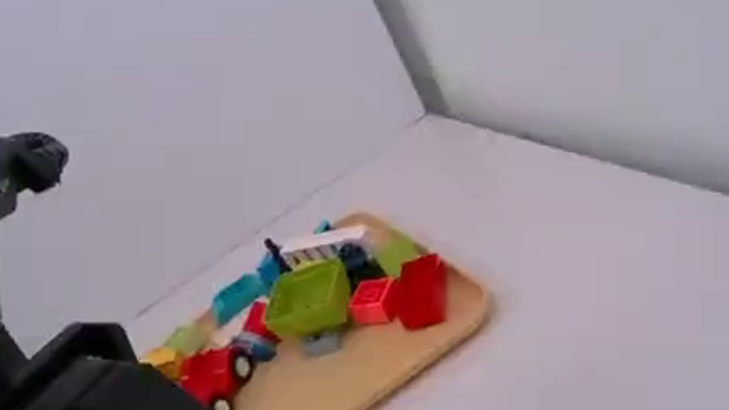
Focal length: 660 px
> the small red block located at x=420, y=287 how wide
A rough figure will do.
0.04 m.
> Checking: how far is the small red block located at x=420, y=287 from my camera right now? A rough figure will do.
0.51 m.
